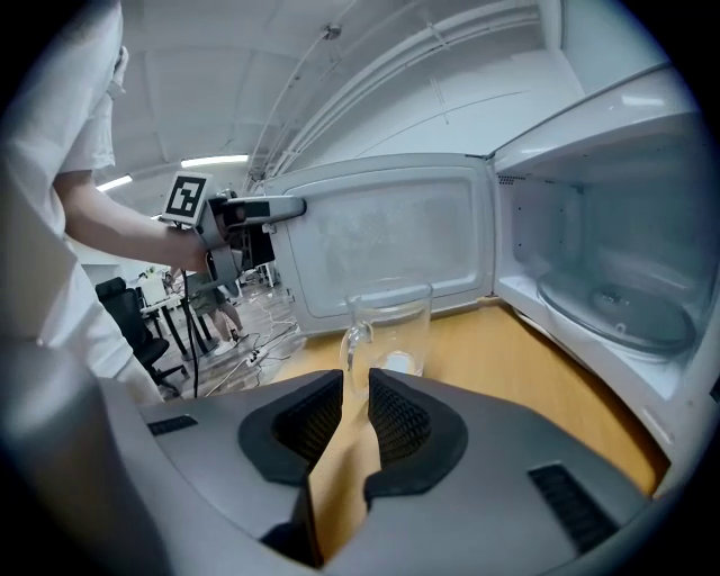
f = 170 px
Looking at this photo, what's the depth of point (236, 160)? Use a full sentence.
Measured from the camera, point (236, 160) is 2.54 meters away.
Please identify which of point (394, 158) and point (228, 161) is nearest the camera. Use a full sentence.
Weighing point (394, 158) against point (228, 161) for camera distance, the nearer is point (394, 158).
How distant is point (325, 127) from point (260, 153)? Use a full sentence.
Measured in 3D, the distance from point (260, 153) to point (325, 127) is 1.94 meters.
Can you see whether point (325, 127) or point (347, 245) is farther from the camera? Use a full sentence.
Depth comparison of point (325, 127) and point (347, 245): the farther is point (325, 127).
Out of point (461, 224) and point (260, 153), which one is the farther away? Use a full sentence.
Checking point (461, 224) against point (260, 153), the farther from the camera turns out to be point (260, 153).
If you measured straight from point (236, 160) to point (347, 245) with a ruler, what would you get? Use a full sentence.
A string stretched from point (236, 160) to point (347, 245) would measure 4.09 meters.
